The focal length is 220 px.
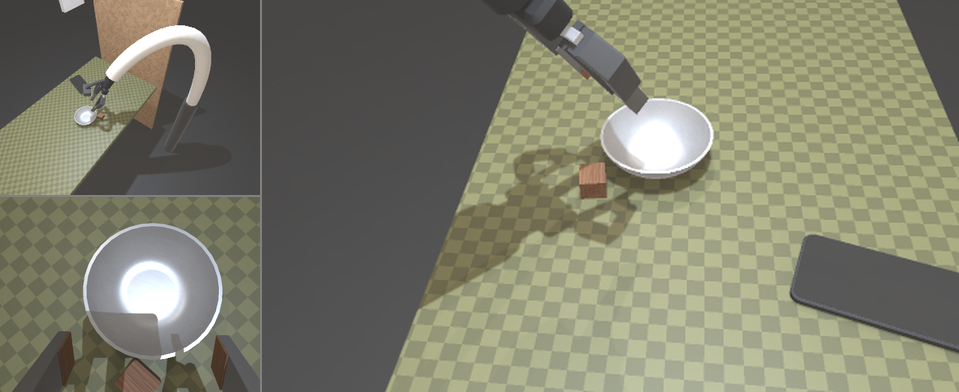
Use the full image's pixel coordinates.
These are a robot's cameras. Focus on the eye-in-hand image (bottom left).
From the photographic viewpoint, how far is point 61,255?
240 mm

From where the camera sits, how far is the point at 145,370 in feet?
0.626

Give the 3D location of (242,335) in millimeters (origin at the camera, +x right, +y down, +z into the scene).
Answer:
(110, 40, 210)

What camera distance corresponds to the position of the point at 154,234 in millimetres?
210

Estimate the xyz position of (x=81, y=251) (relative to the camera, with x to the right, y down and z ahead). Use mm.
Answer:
(-51, -46, 239)

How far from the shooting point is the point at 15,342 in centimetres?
22.7

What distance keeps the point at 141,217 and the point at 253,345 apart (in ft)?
0.569

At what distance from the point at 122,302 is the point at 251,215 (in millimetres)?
166

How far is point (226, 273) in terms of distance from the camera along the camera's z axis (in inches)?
8.76

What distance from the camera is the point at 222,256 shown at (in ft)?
0.741

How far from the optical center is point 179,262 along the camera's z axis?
21.8cm

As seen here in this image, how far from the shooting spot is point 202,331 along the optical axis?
0.607 feet

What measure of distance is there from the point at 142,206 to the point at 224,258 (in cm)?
10.4

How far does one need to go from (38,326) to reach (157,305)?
0.396 ft
